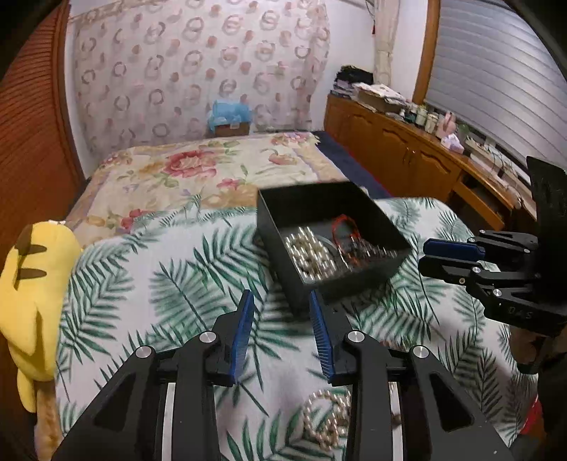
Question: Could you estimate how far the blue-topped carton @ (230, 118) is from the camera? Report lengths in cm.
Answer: 161.7 cm

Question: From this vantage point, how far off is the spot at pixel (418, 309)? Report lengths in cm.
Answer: 20.7 cm

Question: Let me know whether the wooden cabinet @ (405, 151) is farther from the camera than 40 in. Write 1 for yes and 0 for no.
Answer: 1

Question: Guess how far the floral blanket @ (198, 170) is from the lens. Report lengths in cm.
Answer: 90.7 cm

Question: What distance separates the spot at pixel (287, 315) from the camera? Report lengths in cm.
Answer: 19.6 cm

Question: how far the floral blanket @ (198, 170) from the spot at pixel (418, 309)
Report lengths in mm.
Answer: 972 mm

